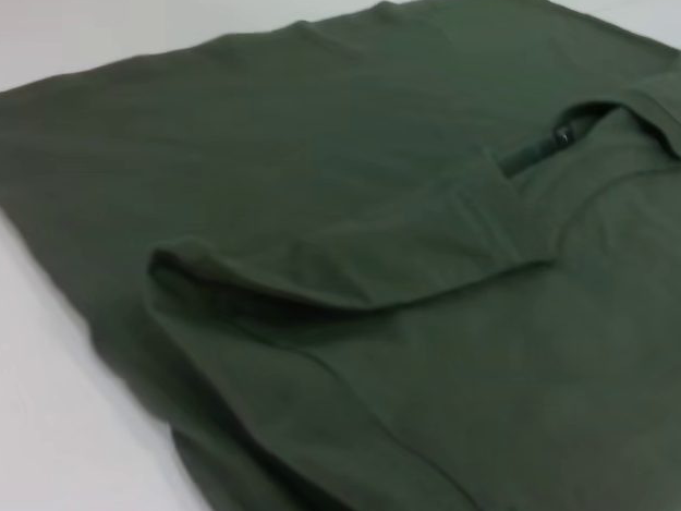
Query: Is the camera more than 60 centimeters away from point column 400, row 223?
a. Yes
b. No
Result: b.
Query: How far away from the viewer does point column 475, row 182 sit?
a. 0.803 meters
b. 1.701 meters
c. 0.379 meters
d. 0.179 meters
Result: c.
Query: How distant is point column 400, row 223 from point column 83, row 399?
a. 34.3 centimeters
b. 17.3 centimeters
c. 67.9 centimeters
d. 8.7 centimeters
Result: b.
